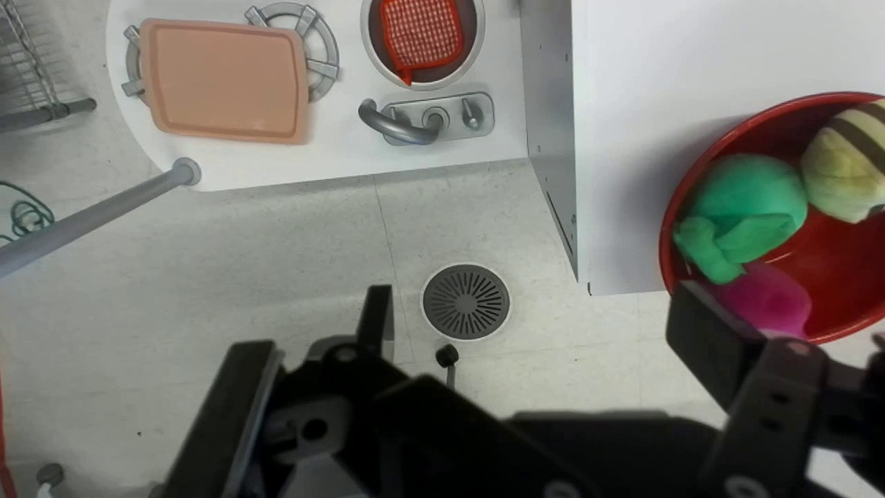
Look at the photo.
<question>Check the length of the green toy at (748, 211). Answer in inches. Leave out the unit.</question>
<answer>3.0</answer>
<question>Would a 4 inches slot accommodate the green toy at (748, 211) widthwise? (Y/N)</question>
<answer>Y</answer>
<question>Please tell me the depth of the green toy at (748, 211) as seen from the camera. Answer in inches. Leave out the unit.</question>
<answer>11.3</answer>
